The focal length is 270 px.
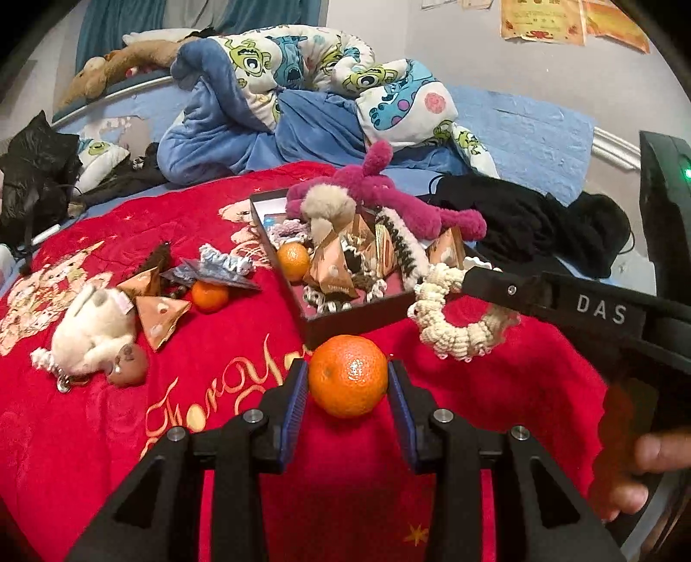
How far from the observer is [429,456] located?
62 millimetres

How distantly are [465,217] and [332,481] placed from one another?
0.30 meters

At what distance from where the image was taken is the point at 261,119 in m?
0.67

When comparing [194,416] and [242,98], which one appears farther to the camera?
[242,98]

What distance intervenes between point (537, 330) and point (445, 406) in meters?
0.15

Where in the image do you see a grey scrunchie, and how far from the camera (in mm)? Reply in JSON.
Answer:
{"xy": [225, 264], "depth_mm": 253}

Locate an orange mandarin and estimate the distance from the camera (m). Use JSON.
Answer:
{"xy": [348, 375], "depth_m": 0.107}

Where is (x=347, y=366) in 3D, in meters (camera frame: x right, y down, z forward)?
(0.000, 0.030, 0.109)

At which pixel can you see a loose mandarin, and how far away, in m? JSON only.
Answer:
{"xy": [210, 296], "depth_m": 0.229}

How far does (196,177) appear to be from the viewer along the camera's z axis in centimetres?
64.8

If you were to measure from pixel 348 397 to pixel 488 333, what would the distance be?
9.3 centimetres

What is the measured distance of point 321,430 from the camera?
0.513ft

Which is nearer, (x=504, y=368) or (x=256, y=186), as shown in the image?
(x=504, y=368)

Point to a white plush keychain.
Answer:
(93, 331)

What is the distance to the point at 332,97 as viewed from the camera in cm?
78.5

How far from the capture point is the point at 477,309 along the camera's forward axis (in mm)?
254

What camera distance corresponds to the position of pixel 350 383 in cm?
10.6

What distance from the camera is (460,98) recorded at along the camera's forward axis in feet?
2.64

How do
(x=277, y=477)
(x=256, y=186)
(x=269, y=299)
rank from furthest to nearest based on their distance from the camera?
(x=256, y=186) → (x=269, y=299) → (x=277, y=477)

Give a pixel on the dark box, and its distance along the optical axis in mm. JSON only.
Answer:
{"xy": [346, 325], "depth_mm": 212}

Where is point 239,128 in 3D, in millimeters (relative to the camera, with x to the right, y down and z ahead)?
(-348, -548, 685)

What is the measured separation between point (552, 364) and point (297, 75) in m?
1.15
